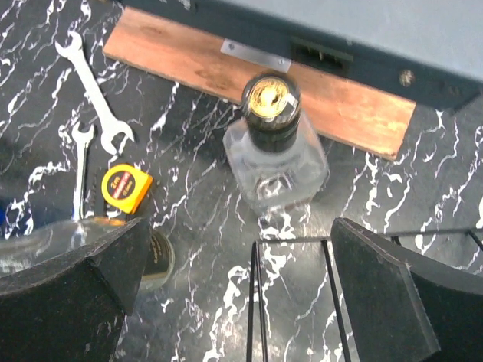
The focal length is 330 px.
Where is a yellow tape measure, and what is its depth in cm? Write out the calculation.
Location: (127, 181)
Endpoints: (103, 176), (143, 197)
Span in the image = √((143 - 103)² + (197 - 176)²) = 45 px
Actual span ≈ 6.1 cm
Depth = focal length · actual span / span in the image = 330 · 6.1 / 45 = 44.7 cm
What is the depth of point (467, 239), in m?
0.390
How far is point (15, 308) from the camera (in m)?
0.062
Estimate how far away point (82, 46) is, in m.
0.506
